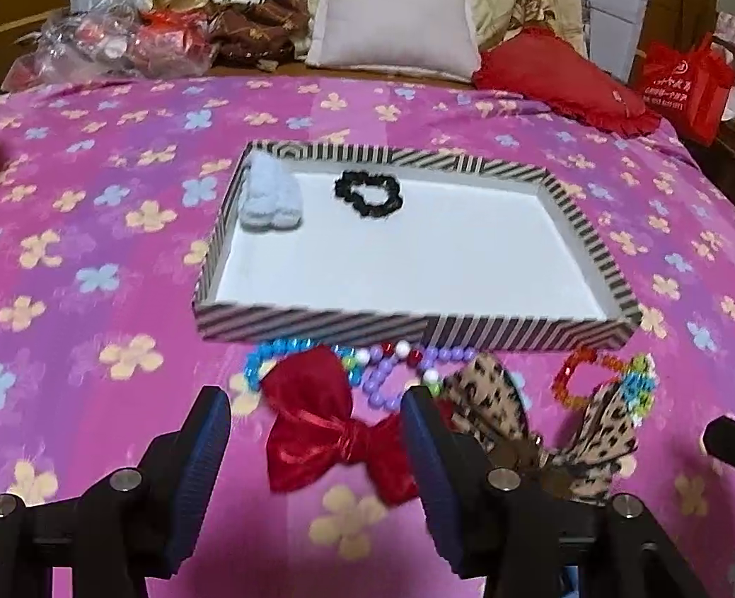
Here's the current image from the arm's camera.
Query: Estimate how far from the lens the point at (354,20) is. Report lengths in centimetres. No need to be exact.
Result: It's roughly 83 centimetres from the lens.
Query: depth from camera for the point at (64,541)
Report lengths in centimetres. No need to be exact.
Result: Roughly 6 centimetres.
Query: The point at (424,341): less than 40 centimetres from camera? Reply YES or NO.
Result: YES
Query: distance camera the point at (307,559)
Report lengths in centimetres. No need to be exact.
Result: Roughly 19 centimetres.
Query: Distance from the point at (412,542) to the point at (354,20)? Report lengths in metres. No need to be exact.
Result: The distance is about 0.97 metres.
